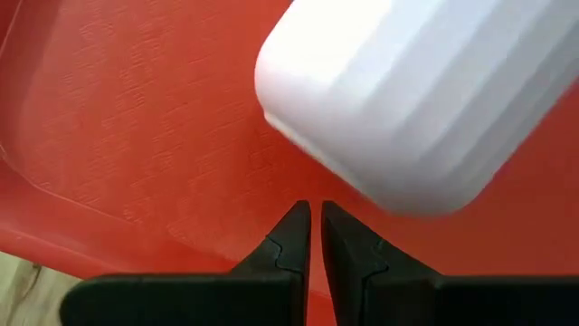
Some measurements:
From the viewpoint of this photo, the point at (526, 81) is 7.1 cm away.
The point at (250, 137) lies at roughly 14.7 cm from the camera.
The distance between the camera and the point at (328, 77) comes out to 7.2 cm.
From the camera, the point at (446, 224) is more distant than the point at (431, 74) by 9.1 cm.
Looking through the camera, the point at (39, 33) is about 13.4 cm away.
